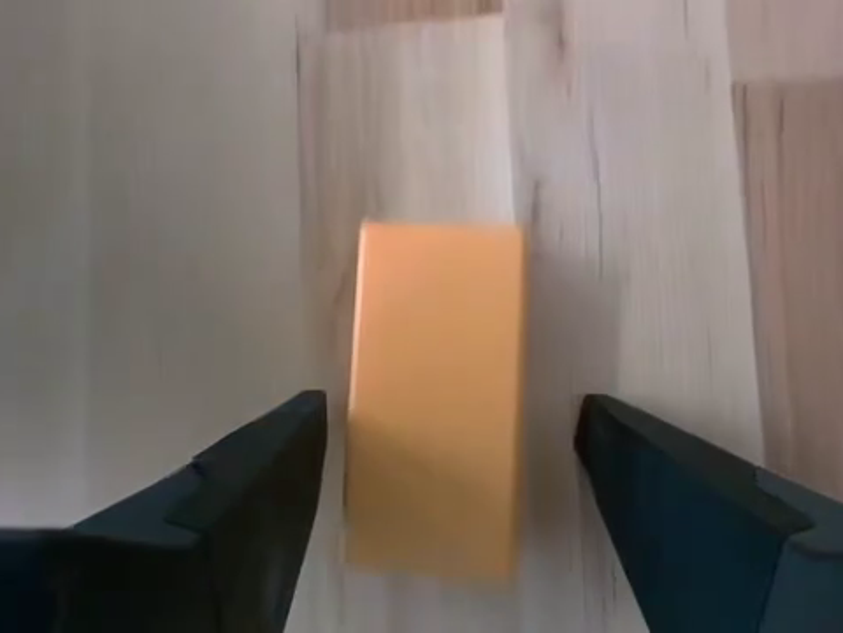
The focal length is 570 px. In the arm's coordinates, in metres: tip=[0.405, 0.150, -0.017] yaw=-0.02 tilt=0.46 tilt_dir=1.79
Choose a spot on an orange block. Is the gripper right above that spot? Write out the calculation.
Orange block: at (436, 396)
Where the gripper would land: (467, 421)
Offset right in the image ≈ -0.003 m
Offset up in the image ≈ 0.006 m
Image right, in the arm's axes = (cos(yaw), sin(yaw)) = (cos(-0.02), sin(-0.02)) = (1.000, -0.020)
Image up, in the arm's axes = (-sin(yaw), cos(yaw)) = (0.020, 1.000)
Move = offset right * image right + offset up * image up = -0.003 * (1.000, -0.020) + 0.006 * (0.020, 1.000) = (-0.003, 0.006) m
Target = tip + move = (0.405, 0.150) + (-0.003, 0.006) = (0.402, 0.156) m
Distance to move = sqrt((-0.003)^2 + 0.006^2) = 0.007 m
Lined up (within 0.02 m)? 0.007 < 0.02, so yes
